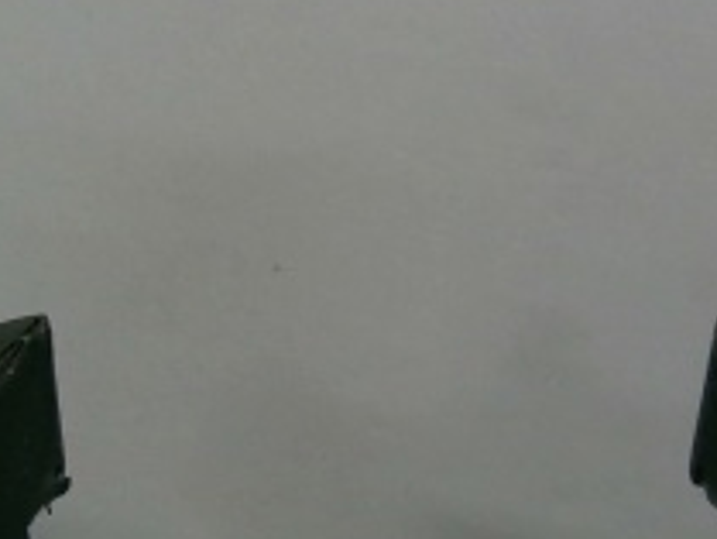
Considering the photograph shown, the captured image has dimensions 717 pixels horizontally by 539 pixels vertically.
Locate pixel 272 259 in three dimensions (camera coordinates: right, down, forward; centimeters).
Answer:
(-1.8, -0.2, 15.8)

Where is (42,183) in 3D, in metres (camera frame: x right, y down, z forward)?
(-0.069, -0.019, 0.160)

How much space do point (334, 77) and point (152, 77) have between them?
0.04 meters

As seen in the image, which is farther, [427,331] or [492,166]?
[492,166]

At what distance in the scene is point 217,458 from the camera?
133 millimetres

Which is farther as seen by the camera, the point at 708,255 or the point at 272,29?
the point at 272,29

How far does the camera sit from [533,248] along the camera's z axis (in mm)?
169

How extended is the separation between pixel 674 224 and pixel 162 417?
12.4 centimetres

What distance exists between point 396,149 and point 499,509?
8.6 cm

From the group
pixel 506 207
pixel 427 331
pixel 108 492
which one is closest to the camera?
pixel 108 492

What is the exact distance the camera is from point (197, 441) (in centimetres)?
13.4

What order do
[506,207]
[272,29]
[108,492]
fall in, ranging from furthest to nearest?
[272,29] > [506,207] > [108,492]

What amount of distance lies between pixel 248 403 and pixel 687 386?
3.52 inches

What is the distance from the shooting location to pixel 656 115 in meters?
0.20

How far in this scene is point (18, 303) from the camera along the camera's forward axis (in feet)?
0.47

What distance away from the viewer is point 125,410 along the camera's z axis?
0.14 meters

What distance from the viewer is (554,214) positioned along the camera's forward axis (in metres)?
0.17

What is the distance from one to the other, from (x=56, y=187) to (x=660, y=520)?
140 mm

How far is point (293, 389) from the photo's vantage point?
14.2 cm

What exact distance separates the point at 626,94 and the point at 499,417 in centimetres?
10.2

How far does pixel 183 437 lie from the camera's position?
0.13m

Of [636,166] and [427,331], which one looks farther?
[636,166]

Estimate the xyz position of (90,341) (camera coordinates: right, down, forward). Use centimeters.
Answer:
(-5.2, 1.4, 14.2)
